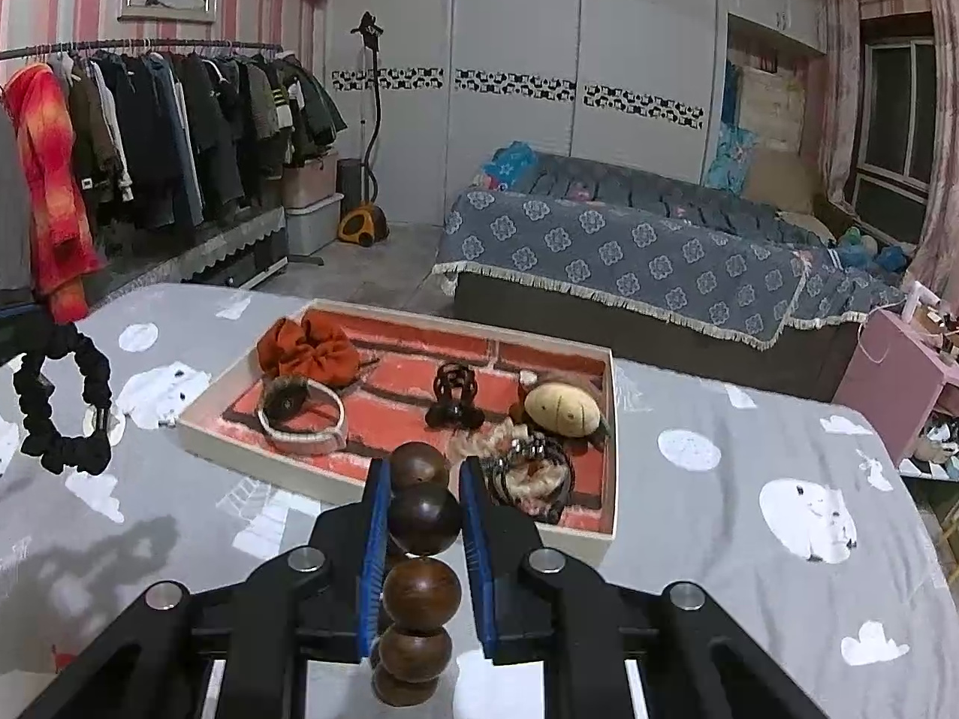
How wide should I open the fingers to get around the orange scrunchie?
8.9 centimeters
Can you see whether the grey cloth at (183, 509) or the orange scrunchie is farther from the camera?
the orange scrunchie
